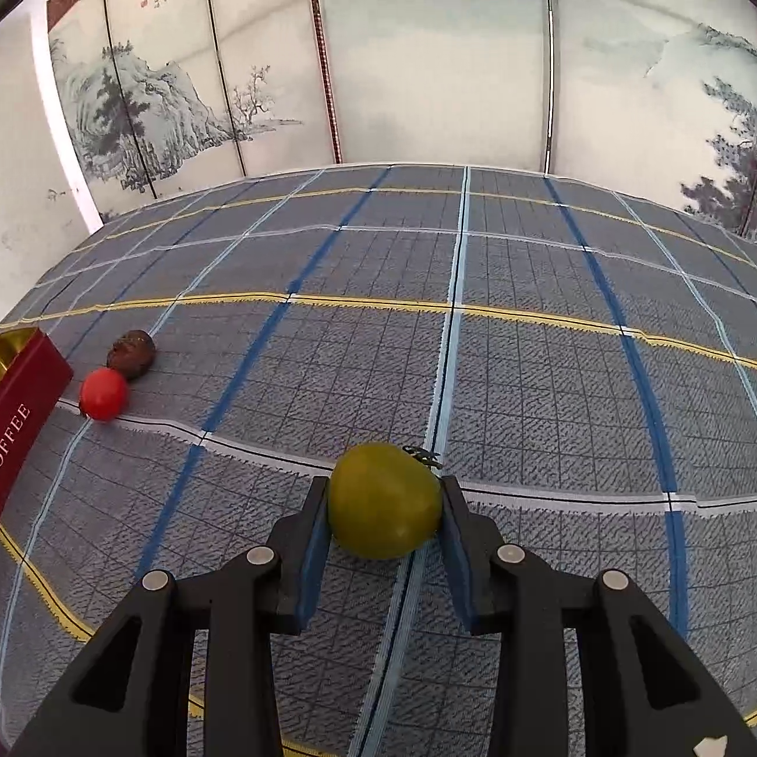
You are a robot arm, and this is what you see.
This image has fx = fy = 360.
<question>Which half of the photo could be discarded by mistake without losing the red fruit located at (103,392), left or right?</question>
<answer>right</answer>
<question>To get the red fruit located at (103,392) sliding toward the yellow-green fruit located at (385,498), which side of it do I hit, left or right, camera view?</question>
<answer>left</answer>
